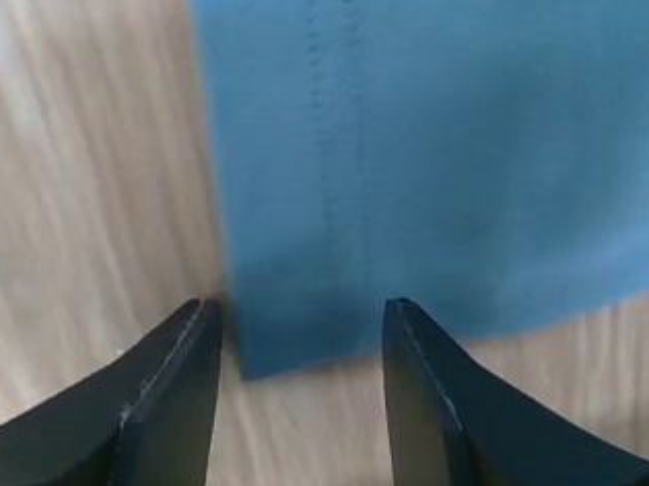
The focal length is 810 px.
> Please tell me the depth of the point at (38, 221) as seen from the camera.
137mm
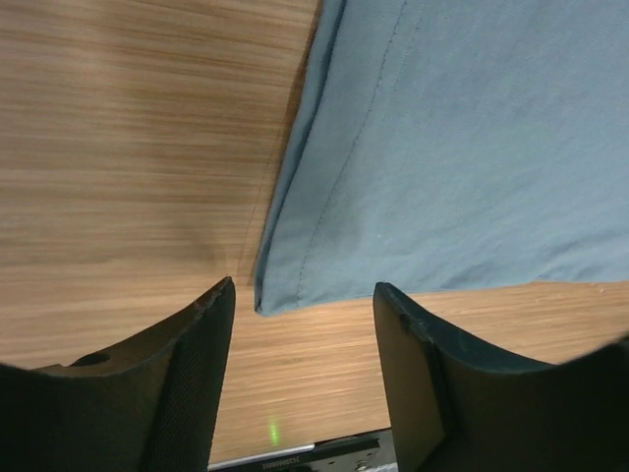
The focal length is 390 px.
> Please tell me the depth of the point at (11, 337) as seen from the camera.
154mm
